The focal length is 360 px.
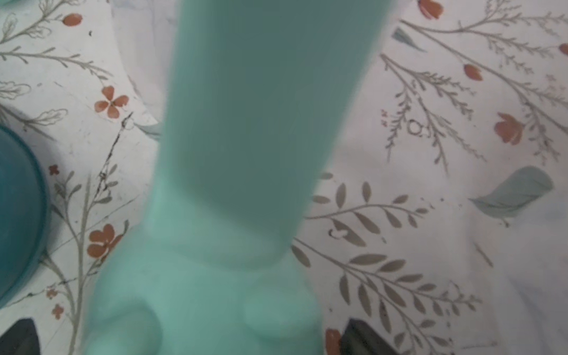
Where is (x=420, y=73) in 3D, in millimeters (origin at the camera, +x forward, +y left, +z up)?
(162, -53, 41)

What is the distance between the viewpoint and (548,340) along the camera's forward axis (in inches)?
6.05

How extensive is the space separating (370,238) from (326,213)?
0.057 ft

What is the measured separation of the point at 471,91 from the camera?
0.167 meters

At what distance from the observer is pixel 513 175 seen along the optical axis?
6.45 inches

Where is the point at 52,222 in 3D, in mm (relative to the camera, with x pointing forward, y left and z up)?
(112, 82, -16)

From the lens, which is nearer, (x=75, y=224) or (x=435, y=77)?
(x=75, y=224)

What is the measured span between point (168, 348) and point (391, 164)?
0.107 meters

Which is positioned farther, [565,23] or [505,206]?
[565,23]

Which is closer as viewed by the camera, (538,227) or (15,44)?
(15,44)

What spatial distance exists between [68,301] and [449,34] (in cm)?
18.1

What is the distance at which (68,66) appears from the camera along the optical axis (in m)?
0.122

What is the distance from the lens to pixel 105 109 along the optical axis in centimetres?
12.4

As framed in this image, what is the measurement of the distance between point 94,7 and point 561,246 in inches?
7.75

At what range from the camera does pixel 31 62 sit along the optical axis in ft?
0.388

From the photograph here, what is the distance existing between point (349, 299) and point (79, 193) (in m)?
0.102

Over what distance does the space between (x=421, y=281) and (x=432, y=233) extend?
0.66 inches

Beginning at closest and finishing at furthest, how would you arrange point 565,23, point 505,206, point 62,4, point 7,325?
point 7,325, point 62,4, point 505,206, point 565,23

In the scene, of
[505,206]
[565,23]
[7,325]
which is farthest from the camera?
[565,23]

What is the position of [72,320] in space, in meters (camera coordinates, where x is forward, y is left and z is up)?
(0.110, 0.070, -0.045)

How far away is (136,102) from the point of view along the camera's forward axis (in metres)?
0.128

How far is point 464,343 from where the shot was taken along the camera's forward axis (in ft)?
0.479

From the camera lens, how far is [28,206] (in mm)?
99
